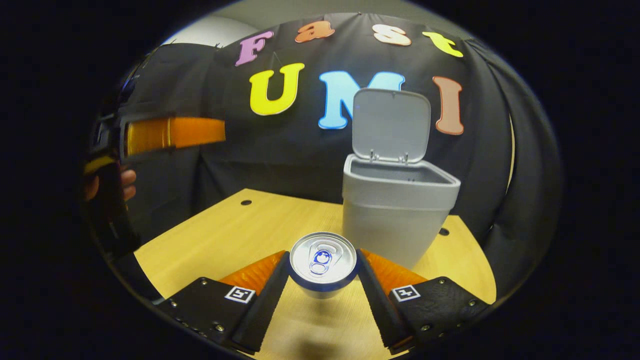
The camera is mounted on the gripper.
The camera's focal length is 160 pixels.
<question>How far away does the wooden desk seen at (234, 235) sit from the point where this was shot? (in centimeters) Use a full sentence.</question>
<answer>The wooden desk seen at (234, 235) has a depth from the camera of 42.1 centimeters.</answer>
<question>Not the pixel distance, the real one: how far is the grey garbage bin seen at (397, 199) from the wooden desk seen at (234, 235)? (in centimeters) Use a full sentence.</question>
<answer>The actual distance between the grey garbage bin seen at (397, 199) and the wooden desk seen at (234, 235) is close to 46.3 centimeters.</answer>
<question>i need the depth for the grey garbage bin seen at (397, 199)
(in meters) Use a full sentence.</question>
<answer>The grey garbage bin seen at (397, 199) has a depth from the camera of 0.205 meters.</answer>
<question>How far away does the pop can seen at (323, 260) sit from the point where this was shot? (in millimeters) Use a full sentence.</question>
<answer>The camera sees the pop can seen at (323, 260) at a depth of 128 millimeters.</answer>
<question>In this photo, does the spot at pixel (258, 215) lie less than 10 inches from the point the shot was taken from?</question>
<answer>no</answer>
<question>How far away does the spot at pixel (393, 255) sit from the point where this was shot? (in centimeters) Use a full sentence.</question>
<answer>The spot at pixel (393, 255) sits 25.4 centimeters from the camera.</answer>
